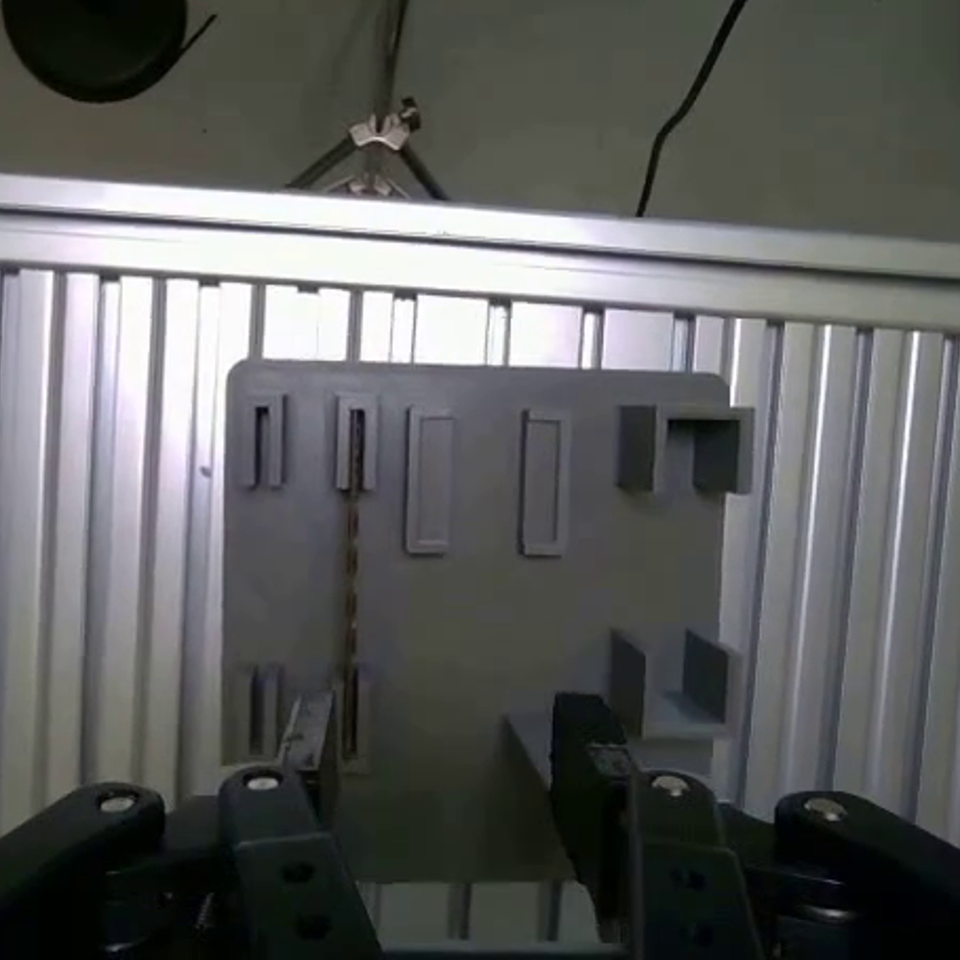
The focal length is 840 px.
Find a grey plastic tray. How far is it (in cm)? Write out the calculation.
Location: (541, 505)
Endpoints: (476, 879), (490, 369)
Size in pixels = sqrt((490 - 476)^2 + (879 - 369)^2) = 510 px
Physical size: about 21.5 cm
Depth = focal length * physical size / size in pixels = 840 * 21.5 / 510 = 35.4 cm
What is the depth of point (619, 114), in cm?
113.1
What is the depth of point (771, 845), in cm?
10.9
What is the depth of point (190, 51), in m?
1.096
